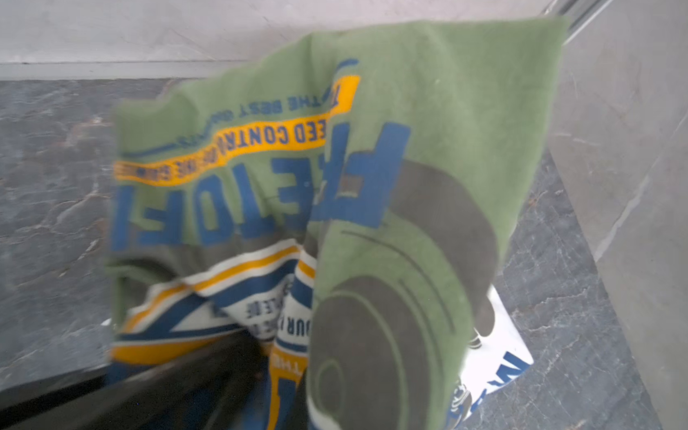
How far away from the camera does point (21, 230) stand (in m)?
0.197

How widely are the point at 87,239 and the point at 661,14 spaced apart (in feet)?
1.755

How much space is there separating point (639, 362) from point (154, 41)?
58.3 cm

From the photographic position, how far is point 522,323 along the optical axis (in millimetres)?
269

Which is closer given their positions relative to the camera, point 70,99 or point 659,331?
point 70,99

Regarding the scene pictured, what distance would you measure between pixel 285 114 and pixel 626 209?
0.418 m

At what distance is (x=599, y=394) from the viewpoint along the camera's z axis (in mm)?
266

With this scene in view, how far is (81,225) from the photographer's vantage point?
205mm

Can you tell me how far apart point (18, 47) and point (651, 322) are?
67.3cm

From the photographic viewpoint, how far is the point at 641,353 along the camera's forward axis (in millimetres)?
309

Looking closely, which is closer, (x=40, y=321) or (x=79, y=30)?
(x=40, y=321)

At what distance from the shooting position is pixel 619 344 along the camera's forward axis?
287 millimetres

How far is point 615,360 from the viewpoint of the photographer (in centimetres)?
28.0

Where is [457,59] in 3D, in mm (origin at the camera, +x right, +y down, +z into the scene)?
(29, -38, 73)

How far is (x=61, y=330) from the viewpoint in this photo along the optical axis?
188 mm

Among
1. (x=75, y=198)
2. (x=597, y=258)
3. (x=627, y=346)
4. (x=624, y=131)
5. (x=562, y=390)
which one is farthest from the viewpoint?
(x=597, y=258)

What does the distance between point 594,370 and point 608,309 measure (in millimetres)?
65

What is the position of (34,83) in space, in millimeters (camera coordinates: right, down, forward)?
(-261, -104, 227)

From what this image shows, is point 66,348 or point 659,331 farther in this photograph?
point 659,331

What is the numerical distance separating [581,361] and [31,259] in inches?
18.83

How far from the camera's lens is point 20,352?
179 millimetres

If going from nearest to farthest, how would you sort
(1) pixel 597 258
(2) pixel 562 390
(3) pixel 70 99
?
(3) pixel 70 99, (2) pixel 562 390, (1) pixel 597 258

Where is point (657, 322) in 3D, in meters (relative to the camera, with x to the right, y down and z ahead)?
(0.345, 0.111, 0.309)
